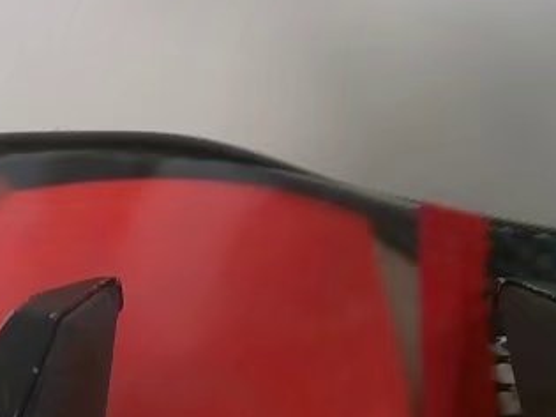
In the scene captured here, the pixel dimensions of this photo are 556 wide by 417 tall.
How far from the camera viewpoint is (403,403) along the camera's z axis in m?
0.105

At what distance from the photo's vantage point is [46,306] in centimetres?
7.9

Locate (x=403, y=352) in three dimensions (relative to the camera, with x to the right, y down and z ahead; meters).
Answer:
(0.020, 0.023, 0.112)

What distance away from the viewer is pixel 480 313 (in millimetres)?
110

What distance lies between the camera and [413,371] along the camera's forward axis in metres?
0.109

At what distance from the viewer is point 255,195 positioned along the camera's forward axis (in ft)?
0.481

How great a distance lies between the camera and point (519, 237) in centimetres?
11.8

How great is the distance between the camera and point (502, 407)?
3.93 inches

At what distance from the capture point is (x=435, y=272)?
0.386 ft

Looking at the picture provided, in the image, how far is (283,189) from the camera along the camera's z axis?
0.145 m

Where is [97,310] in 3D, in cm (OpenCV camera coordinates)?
(-2.3, 1.3, 8.6)

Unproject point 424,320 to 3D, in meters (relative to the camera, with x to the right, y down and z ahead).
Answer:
(0.024, 0.018, 0.113)
